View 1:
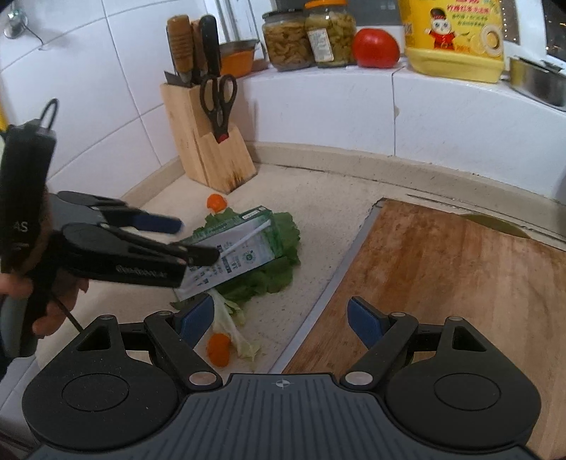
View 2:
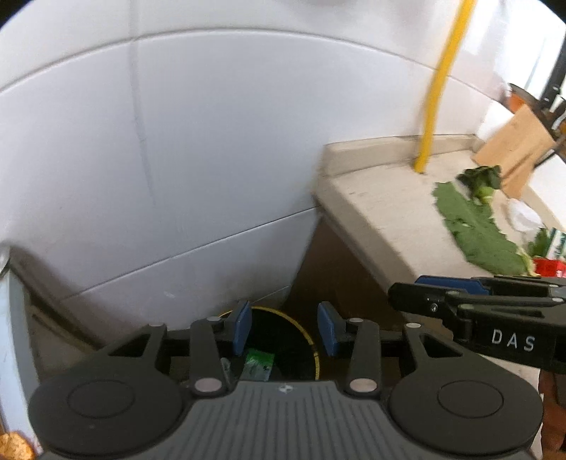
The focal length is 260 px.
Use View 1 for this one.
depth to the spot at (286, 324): 250 millimetres
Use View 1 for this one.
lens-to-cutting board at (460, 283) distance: 207 millimetres
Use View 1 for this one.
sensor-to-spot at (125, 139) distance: 440 millimetres
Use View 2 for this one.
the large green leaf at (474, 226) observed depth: 326 millimetres
